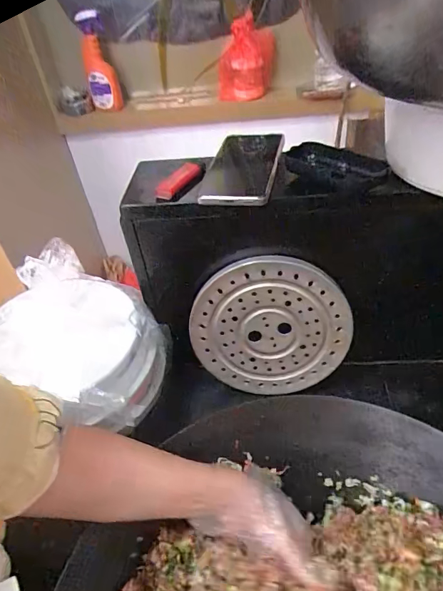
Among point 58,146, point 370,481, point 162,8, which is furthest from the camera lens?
point 162,8

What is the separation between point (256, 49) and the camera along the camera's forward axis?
4.322ft

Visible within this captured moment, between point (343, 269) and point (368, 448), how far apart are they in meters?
0.244

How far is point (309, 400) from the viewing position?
0.561 m

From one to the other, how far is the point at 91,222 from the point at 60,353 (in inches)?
54.31

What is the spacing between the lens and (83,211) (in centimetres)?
168.0

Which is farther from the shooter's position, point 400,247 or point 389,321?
point 389,321

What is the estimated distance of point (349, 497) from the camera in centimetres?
53.6

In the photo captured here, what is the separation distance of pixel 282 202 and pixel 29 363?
0.336 m

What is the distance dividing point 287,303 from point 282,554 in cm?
27.5

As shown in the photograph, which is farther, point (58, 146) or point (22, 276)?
point (58, 146)

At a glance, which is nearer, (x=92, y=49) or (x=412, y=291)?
(x=412, y=291)

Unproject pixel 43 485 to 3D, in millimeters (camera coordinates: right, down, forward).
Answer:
(-151, 162, 341)

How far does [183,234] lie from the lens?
0.489m

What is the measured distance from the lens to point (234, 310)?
52.1cm

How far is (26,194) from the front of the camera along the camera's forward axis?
1.589 metres

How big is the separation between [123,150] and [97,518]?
1391 mm

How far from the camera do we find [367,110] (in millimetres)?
1328

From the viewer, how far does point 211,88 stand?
4.860 ft

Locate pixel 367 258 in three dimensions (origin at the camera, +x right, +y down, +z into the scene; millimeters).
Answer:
(179, -45, 504)

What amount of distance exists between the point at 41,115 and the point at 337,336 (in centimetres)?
139.5

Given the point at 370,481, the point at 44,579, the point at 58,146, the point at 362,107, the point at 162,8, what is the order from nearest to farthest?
the point at 44,579, the point at 370,481, the point at 362,107, the point at 58,146, the point at 162,8

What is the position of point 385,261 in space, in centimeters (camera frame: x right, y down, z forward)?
(20.3, -4.1, 50.6)
